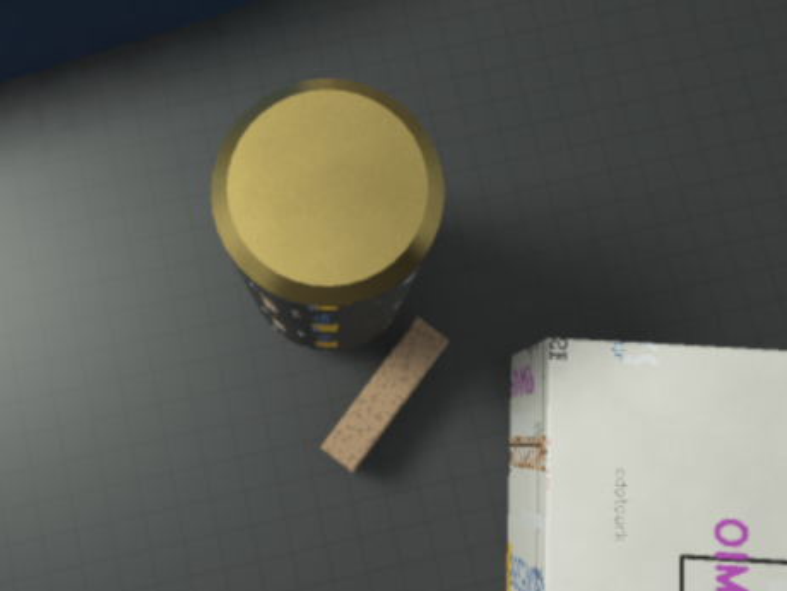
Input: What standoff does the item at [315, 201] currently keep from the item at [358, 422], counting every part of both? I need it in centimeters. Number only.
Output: 0.6
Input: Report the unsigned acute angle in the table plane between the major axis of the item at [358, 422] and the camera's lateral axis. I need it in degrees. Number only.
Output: 53
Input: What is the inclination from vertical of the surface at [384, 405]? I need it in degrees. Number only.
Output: 89
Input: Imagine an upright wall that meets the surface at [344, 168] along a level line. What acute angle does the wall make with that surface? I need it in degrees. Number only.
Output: 90
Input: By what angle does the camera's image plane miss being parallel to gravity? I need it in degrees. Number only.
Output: 82
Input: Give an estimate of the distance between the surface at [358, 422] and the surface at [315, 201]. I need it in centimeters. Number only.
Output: 12.1
